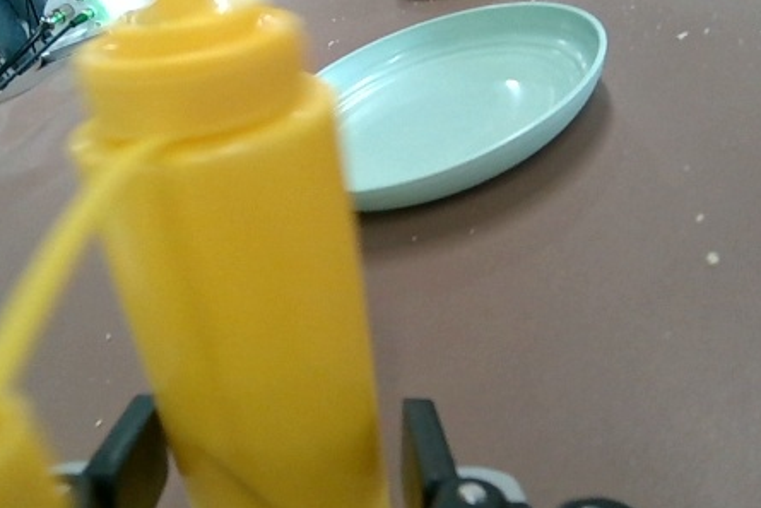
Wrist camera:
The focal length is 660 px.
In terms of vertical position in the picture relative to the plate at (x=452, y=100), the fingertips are further down.
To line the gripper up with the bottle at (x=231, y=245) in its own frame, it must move 6 cm up.
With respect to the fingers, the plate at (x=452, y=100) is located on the right.
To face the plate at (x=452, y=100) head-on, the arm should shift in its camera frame up.
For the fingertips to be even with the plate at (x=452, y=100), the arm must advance 23 cm.
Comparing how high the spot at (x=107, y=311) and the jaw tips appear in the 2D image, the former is higher.
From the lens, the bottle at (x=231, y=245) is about 10 cm away.
